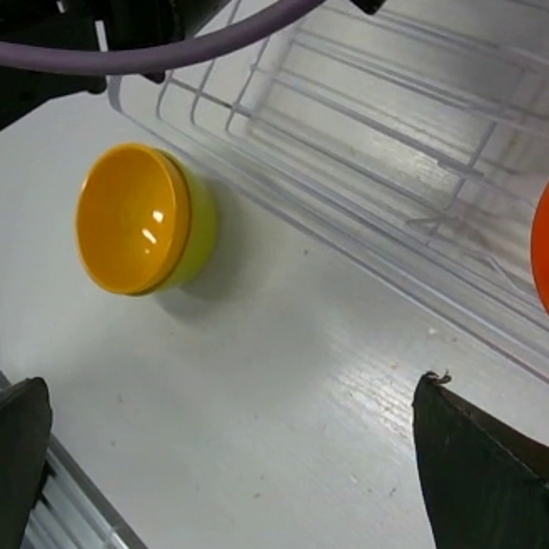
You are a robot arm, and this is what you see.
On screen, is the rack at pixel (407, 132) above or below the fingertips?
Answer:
Above.
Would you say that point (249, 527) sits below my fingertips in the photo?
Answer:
Yes.
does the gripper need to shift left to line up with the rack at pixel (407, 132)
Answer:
No.
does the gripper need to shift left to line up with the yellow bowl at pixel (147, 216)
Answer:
Yes.
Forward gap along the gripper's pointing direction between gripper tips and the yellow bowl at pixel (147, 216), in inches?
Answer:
12 inches.
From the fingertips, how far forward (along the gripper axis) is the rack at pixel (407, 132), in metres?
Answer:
0.28 metres.
